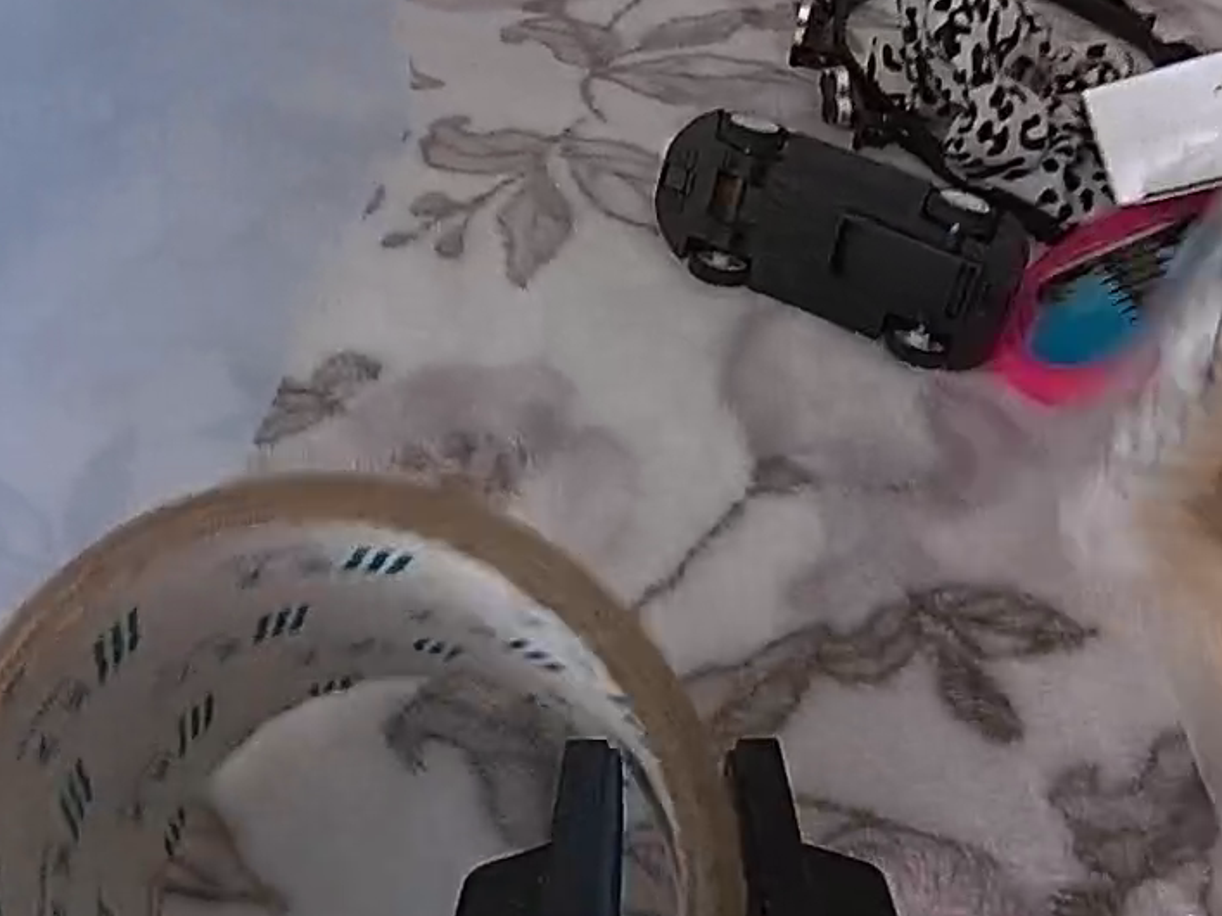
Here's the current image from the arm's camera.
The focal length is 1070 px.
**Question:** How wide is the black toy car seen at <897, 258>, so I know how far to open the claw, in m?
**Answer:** Roughly 0.032 m.

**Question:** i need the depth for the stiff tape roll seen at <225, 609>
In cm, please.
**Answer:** Roughly 12.5 cm.

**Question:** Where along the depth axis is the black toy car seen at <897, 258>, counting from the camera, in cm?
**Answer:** Roughly 19.5 cm.

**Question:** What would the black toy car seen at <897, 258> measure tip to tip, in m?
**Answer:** Roughly 0.074 m.

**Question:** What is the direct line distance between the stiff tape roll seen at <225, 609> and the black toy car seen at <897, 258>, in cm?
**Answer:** Roughly 13.6 cm.

